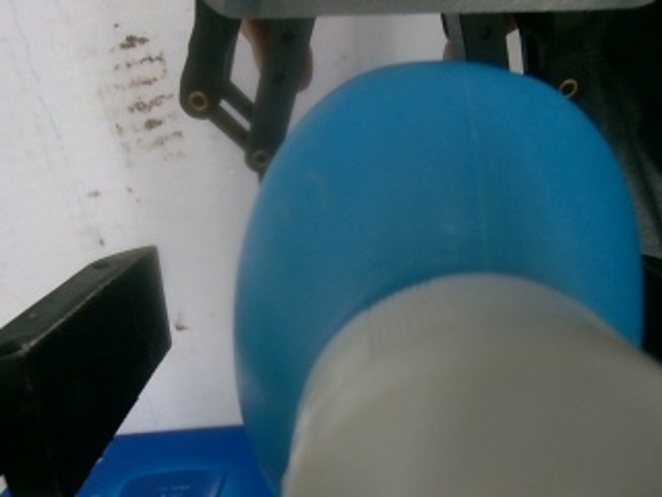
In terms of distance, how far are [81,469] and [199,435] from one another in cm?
28.6

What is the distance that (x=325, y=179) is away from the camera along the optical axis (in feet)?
0.201

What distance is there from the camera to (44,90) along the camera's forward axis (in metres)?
0.266

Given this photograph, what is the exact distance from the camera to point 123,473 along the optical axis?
303 millimetres

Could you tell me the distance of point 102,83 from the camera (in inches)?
10.39

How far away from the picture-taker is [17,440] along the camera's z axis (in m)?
0.062

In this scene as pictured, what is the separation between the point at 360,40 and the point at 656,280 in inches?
8.57

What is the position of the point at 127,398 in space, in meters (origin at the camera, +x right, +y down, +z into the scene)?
(-0.037, 0.028, 0.083)

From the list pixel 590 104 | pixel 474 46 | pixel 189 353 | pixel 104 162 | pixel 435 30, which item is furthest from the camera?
pixel 590 104

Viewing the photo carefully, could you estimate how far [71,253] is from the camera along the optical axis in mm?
298

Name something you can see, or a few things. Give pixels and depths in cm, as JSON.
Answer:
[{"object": "blue plastic bottle", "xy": [443, 195], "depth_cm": 5.8}]

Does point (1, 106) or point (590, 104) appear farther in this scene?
point (590, 104)

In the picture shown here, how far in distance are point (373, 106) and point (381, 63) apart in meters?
0.214

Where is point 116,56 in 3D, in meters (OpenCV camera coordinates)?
(-0.124, -0.111, 0.259)

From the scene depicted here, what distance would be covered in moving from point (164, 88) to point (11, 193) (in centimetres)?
12.3

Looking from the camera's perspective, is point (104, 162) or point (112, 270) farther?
point (104, 162)

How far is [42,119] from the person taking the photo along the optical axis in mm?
271

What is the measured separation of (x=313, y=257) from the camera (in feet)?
0.199
